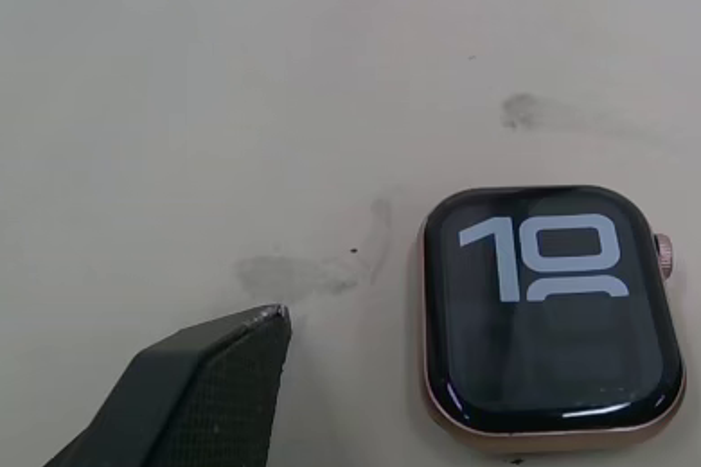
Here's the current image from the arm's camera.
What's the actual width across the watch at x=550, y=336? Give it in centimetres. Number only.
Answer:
3.3
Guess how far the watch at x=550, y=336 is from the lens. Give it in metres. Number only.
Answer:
0.093
